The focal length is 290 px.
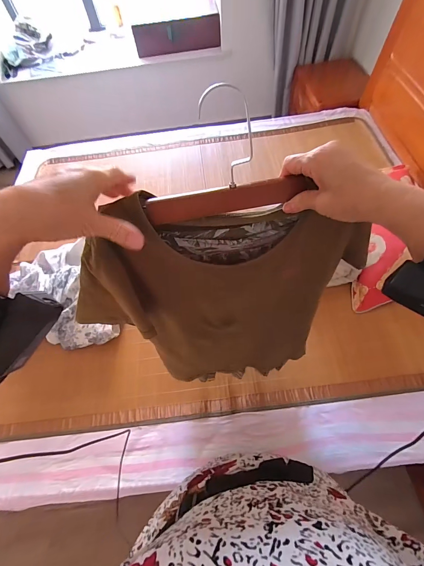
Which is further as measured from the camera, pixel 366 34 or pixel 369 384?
pixel 366 34

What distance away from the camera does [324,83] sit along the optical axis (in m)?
1.873

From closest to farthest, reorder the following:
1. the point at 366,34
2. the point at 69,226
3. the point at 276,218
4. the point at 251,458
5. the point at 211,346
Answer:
the point at 69,226 < the point at 276,218 < the point at 251,458 < the point at 211,346 < the point at 366,34

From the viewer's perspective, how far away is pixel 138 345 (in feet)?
3.470

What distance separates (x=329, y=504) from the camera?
29.9 cm

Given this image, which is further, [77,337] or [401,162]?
[401,162]

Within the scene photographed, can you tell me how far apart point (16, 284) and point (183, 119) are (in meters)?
1.964

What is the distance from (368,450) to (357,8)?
2398 mm

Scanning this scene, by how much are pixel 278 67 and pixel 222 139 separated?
31.76 inches

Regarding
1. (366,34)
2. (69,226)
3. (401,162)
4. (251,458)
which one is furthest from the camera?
(366,34)

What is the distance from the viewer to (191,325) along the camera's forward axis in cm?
55.0

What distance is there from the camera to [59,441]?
36.35 inches

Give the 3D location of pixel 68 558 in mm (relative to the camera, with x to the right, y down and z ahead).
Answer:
(-610, 1172, 1224)

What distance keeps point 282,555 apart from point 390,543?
130 mm

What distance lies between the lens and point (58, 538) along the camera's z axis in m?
1.231

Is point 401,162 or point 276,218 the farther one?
point 401,162

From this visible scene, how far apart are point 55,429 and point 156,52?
2293mm

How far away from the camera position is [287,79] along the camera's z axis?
79.62 inches

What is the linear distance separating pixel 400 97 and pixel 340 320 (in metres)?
1.177

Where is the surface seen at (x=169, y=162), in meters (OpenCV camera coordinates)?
(-0.235, -0.658, 1.572)

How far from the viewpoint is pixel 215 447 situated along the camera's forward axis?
897mm

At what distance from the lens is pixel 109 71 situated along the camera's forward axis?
2249mm

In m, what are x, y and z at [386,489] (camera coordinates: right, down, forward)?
(0.743, 0.880, 1.227)
